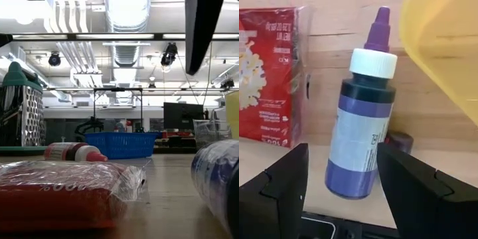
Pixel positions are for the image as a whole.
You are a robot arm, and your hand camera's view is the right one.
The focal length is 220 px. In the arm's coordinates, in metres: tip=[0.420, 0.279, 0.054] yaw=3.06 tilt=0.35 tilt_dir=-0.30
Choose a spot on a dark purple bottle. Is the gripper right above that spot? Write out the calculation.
Dark purple bottle: pixel (359, 135)
Spot straight below the gripper: (359, 139)
Gap right in the picture ≈ 0.001 m
Gap up in the picture ≈ 0.002 m
Picture right, in the arm's axes = (cos(yaw), sin(yaw)) = (cos(3.06), sin(3.06)) = (-0.997, 0.082)
Picture up, in the arm's axes = (-sin(yaw), cos(yaw)) = (-0.082, -0.997)
Move = gap right * picture right + gap up * picture up = 0.001 * (-0.997, 0.082) + 0.002 * (-0.082, -0.997) = (-0.001, -0.002) m
New position = tip + move = (0.420, 0.279) + (-0.001, -0.002) = (0.419, 0.277) m
Distance to move = sqrt((-0.001)^2 + (-0.002)^2) = 0.002 m
Lined up (within 0.02 m)? 0.002 < 0.02, so yes
